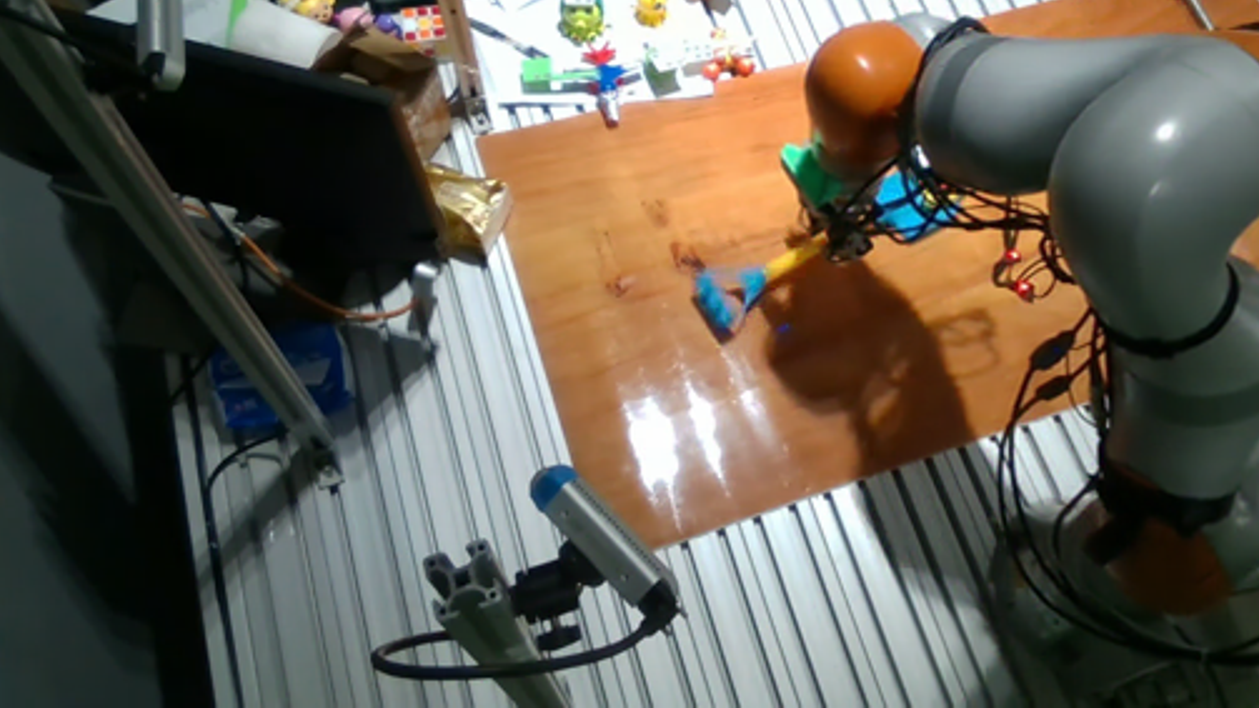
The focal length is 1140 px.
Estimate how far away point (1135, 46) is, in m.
0.863
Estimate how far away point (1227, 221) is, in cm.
75.5
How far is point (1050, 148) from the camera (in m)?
0.897
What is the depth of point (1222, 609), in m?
0.964
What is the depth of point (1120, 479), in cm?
94.7
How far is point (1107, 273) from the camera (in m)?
0.777
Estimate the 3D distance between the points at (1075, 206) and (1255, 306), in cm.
17.8
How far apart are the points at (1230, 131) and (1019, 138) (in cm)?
18.7
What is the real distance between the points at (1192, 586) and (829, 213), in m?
0.573
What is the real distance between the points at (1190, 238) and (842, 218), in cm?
60.9
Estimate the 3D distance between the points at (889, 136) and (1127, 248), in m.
0.382
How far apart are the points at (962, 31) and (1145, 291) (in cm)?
39.8
